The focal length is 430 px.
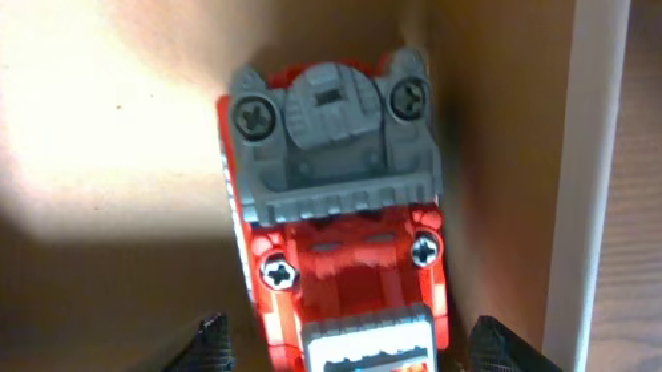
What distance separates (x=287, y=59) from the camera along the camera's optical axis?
0.540 feet

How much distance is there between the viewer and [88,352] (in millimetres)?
179

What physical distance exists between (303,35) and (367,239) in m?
0.09

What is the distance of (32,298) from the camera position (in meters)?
0.18

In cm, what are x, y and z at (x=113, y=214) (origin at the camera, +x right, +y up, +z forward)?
(-8.6, -1.1, 17.3)

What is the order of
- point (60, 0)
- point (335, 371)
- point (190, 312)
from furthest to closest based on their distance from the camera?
point (190, 312)
point (60, 0)
point (335, 371)

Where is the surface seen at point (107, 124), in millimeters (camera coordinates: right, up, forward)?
(-85, 23, 165)

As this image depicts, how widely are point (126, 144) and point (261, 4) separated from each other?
0.241 feet

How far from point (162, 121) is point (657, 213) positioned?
0.714 feet

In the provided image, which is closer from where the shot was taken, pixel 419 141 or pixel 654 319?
pixel 419 141

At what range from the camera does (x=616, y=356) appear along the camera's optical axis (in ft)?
0.67

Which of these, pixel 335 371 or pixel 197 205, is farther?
pixel 197 205

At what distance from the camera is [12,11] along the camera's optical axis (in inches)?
6.12

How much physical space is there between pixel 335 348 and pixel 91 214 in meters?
0.12

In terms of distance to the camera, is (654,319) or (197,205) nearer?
(197,205)

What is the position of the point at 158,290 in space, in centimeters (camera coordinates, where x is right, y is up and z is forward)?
(-7.1, -4.3, 18.1)

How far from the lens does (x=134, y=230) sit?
17.5 centimetres

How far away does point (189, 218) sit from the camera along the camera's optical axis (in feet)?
0.57

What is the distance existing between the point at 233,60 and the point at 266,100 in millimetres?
57

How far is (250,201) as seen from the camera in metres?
0.12

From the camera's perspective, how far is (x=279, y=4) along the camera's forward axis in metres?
0.16

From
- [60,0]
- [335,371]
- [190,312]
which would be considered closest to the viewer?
[335,371]

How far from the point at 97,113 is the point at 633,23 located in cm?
21.5
